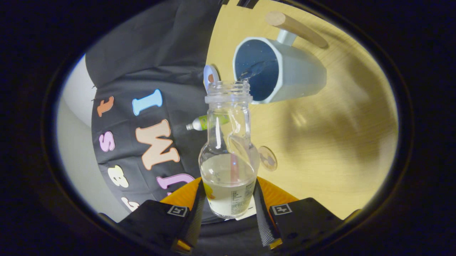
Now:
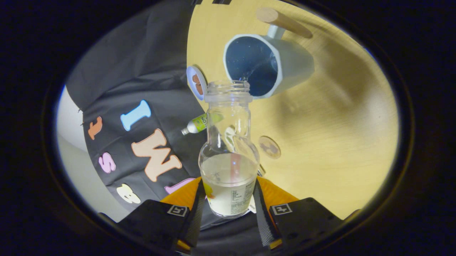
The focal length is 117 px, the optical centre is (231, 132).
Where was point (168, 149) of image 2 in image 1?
[170, 141]
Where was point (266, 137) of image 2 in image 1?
[266, 148]
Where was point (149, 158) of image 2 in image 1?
[149, 145]
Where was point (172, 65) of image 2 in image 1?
[192, 61]
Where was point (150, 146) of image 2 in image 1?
[154, 135]
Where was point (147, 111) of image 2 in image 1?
[159, 101]
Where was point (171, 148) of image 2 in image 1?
[174, 141]
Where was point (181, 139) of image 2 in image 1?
[185, 134]
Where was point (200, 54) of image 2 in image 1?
[219, 55]
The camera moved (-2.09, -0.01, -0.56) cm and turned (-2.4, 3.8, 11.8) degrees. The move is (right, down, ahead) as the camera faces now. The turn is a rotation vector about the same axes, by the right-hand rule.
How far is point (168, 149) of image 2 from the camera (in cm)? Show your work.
In image 1: (170, 141)
Lens distortion: too large to triangulate
Estimated depth ~ 74.0 cm
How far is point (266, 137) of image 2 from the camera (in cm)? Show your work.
In image 1: (266, 148)
Lens distortion: small
With the camera's turn undone = (266, 148) rotated by (2.4, -3.8, -11.8) degrees = (260, 136)
Parallax in x = 260 - 266 = -6 px, too small to triangulate
Estimated depth ~ 36.4 cm
